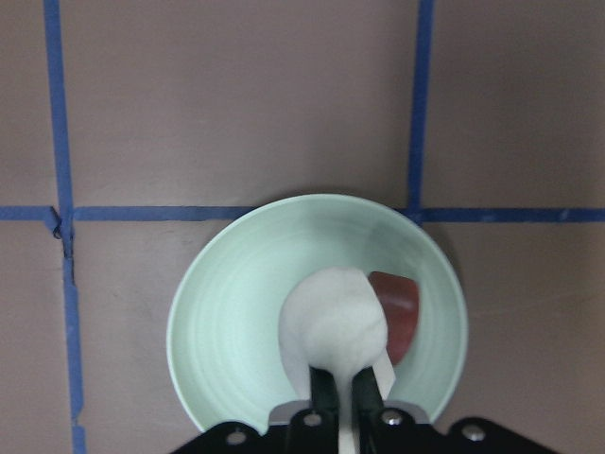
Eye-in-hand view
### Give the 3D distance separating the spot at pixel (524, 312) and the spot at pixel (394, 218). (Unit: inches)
Approximately 5.0 in

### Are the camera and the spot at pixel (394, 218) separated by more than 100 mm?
Yes

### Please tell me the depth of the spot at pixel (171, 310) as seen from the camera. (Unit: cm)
Approximately 28.1 cm

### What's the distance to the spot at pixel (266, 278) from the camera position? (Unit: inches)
Approximately 12.0 in

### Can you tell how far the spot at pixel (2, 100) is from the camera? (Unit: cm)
Approximately 28.7 cm

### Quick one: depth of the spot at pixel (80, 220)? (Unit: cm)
Approximately 30.1 cm

